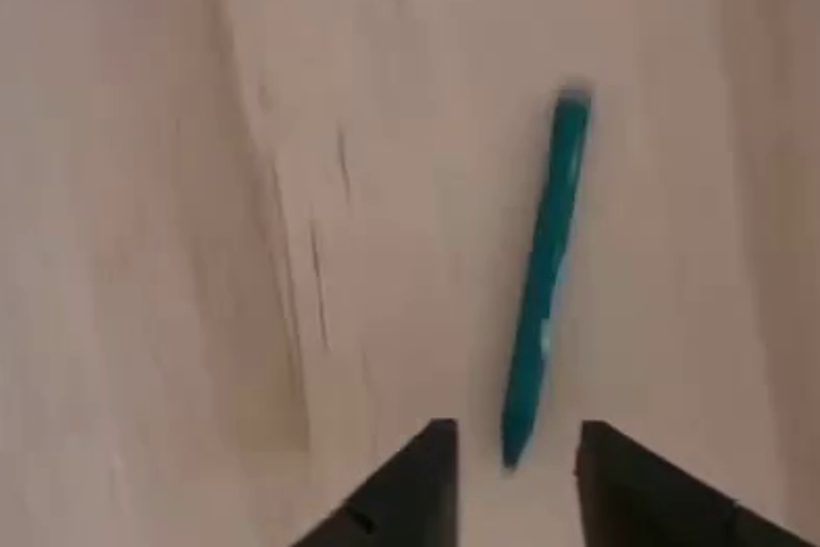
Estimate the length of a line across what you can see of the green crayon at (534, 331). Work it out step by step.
True size ≈ 9.1 cm
Endpoints: (511, 465), (576, 88)
Size in pixels = sqrt((576 - 511)^2 + (465 - 88)^2) = 383 px
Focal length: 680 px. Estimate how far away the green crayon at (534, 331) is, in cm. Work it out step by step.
Depth = focal length * true size / size in pixels = 680 * 9.1 / 383 = 16.2 cm
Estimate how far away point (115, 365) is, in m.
0.16
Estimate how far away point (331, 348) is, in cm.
16.2
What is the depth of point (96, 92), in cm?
16.1
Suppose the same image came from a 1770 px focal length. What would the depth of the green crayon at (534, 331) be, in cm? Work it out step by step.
Depth = focal length * true size / size in pixels = 1770 * 9.1 / 383 = 42.1 cm
